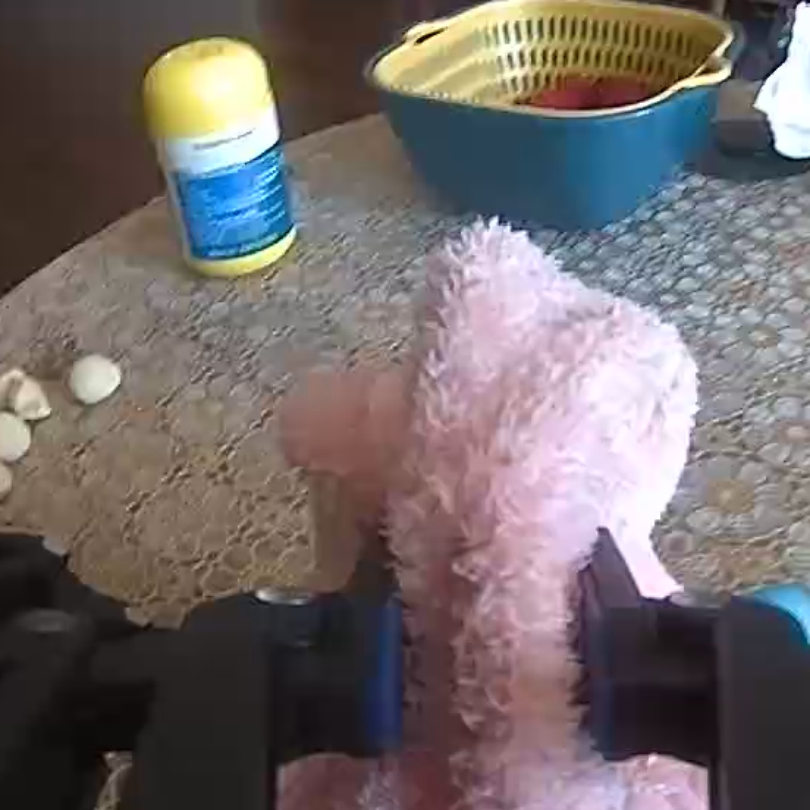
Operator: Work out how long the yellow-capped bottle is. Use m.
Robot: 0.119
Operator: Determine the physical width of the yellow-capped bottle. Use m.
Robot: 0.059
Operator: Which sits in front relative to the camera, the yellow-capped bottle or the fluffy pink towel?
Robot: fluffy pink towel
